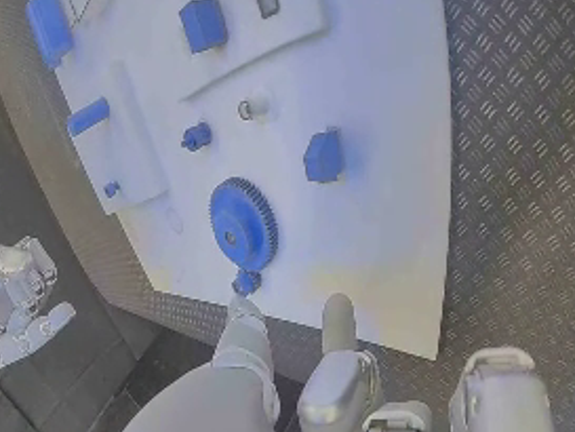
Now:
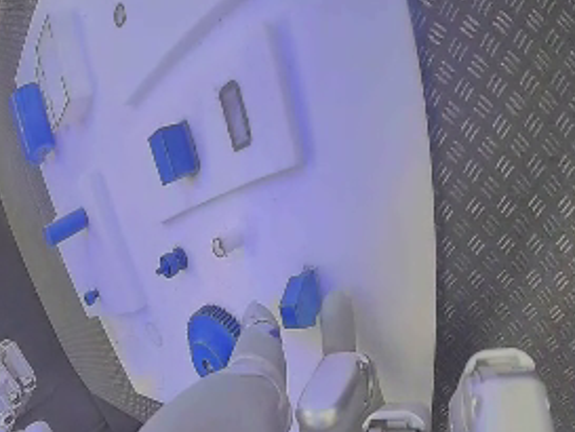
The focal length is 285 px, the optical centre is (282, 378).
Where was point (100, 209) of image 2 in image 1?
[121, 97]
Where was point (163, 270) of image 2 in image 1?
[187, 143]
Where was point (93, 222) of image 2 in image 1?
[114, 110]
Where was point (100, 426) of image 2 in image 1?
[116, 342]
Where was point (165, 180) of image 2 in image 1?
[194, 49]
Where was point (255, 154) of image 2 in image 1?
[283, 21]
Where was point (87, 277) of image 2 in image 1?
[106, 169]
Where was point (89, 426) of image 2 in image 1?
[106, 341]
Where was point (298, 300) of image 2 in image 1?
[320, 155]
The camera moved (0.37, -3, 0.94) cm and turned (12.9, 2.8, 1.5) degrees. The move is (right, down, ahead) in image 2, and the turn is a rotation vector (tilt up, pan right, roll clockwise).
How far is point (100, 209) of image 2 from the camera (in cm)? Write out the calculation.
Match in image 1: (121, 97)
Lens distortion: too large to triangulate
Depth ≈ 19.1 cm
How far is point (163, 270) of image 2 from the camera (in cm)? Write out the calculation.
Match in image 1: (187, 143)
Lens distortion: too large to triangulate
Depth ≈ 17.5 cm
